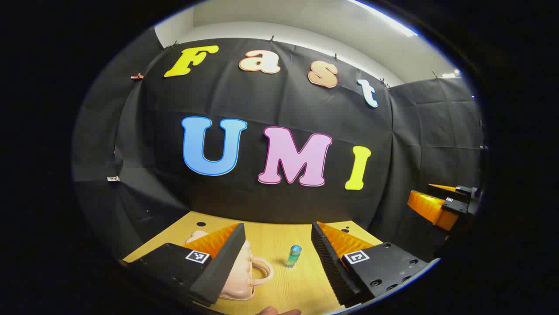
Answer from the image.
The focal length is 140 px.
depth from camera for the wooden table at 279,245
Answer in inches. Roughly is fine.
About 21 inches.
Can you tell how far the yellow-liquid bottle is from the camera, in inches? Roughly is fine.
I can't spot any yellow-liquid bottle.
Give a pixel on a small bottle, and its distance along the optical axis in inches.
293,256, 14 inches
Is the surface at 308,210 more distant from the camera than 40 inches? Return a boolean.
false
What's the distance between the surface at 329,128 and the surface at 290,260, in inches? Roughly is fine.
Looks like 28 inches.
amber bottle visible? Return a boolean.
false
